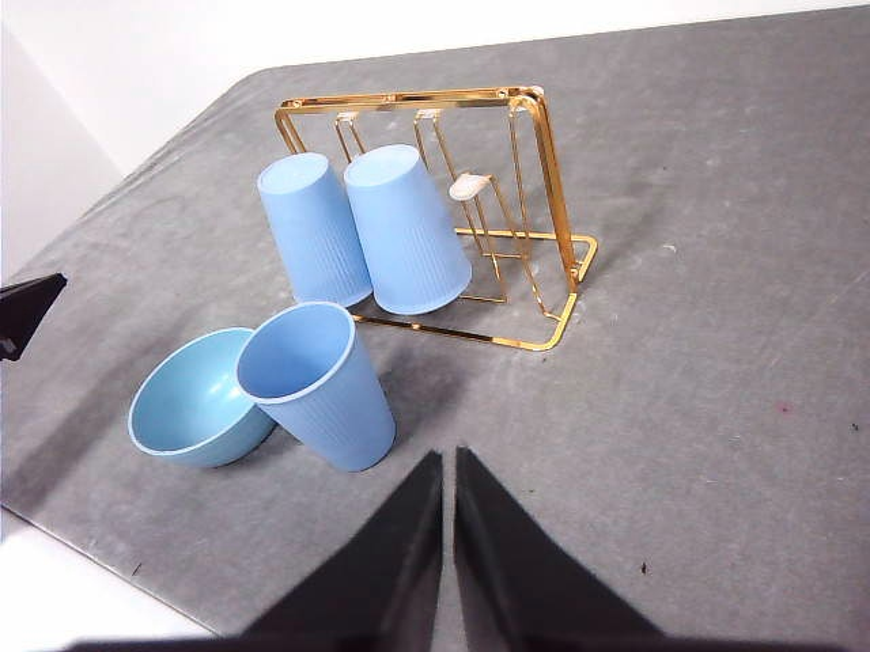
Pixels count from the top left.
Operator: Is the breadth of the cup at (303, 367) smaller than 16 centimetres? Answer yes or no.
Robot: yes
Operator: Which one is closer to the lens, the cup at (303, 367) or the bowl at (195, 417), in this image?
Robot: Looks like the cup.
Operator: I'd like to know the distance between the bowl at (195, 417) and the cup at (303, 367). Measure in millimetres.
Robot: It comes to 142 millimetres.
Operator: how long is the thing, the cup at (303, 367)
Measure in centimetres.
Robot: Around 12.2 centimetres long.
